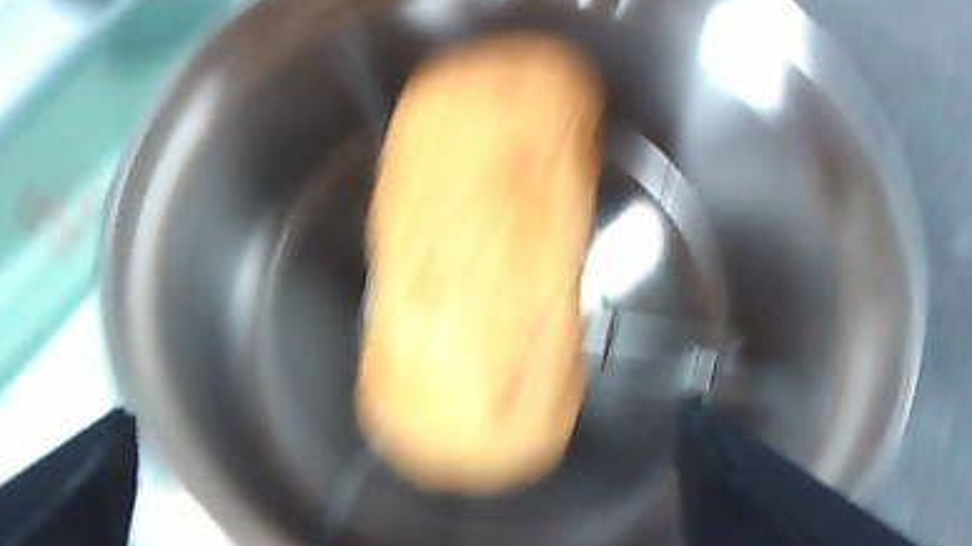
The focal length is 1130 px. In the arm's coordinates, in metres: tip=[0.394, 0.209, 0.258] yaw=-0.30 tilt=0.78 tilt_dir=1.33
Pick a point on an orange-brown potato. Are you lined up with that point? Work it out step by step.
Orange-brown potato: at (467, 401)
Where the gripper would land if it went straight down: (432, 541)
Error right in the image ~ 0.007 m
Error up in the image ~ 0.025 m
Image right, in the arm's axes = (cos(yaw), sin(yaw)) = (cos(-0.30), sin(-0.30)) = (0.955, -0.296)
Image up, in the arm's axes = (-sin(yaw), cos(yaw)) = (0.296, 0.955)
Move = error right * image right + error up * image up = 0.007 * (0.955, -0.296) + 0.025 * (0.296, 0.955) = (0.014, 0.022) m
Goal = tip + move = (0.394, 0.209) + (0.014, 0.022) = (0.408, 0.231) m
Length of the move = sqrt(0.014**2 + 0.022**2) = 0.026 m
Lined up (within 0.02 m)? 0.026 >= 0.02, so no
